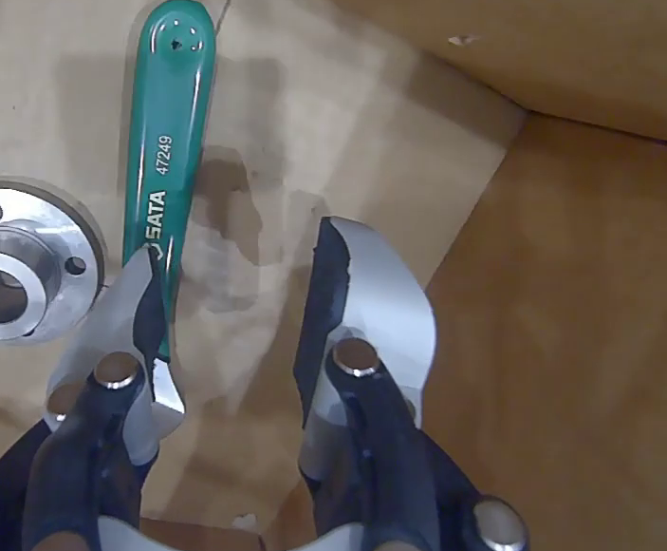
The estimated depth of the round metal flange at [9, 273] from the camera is 118 millimetres.
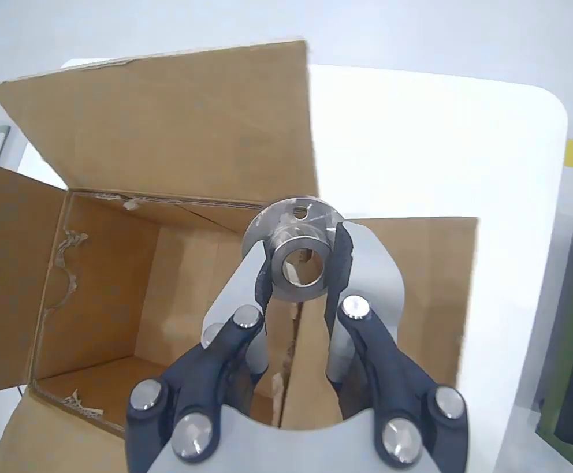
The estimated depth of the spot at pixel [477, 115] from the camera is 354 millimetres.
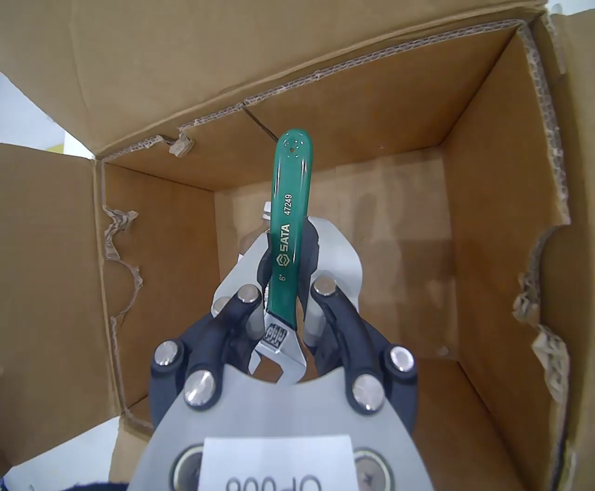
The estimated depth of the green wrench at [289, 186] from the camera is 116 millimetres.
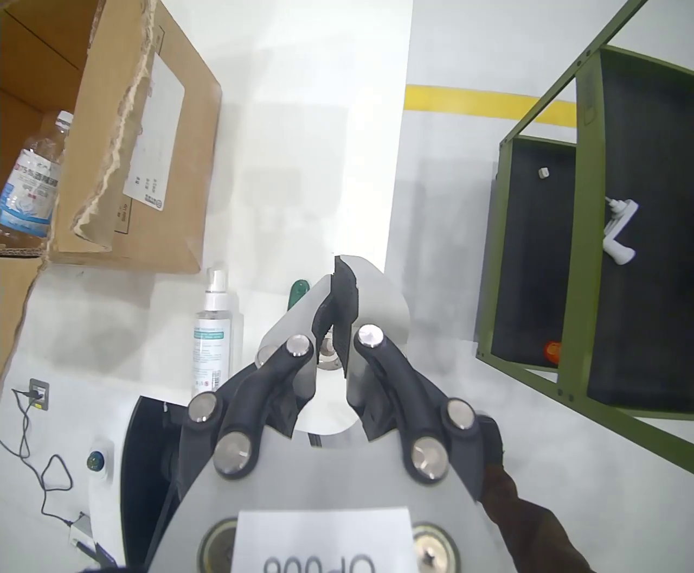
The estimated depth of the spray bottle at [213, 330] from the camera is 264 millimetres.
